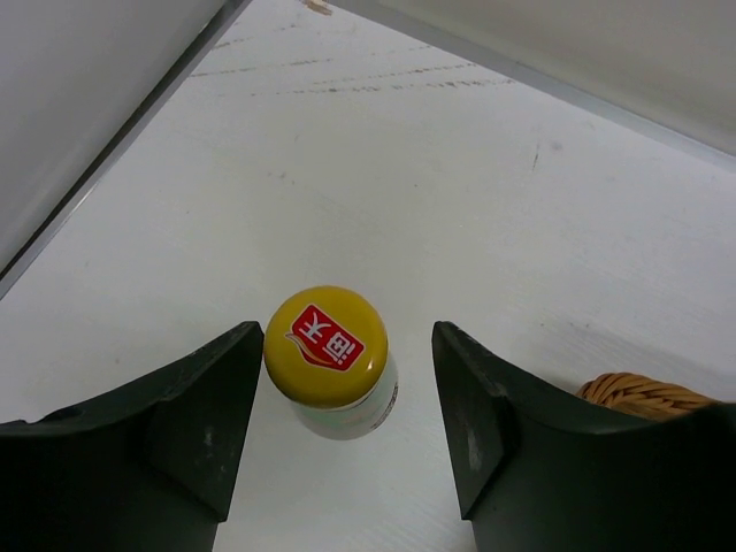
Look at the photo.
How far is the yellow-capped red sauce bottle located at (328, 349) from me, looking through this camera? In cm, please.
11.6 centimeters
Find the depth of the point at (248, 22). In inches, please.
15.8 inches
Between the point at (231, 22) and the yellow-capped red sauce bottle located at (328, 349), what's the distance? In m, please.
0.397 meters
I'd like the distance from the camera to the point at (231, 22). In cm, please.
40.3 centimeters
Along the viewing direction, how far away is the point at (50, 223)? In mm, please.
347 millimeters
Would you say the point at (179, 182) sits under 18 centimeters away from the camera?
No
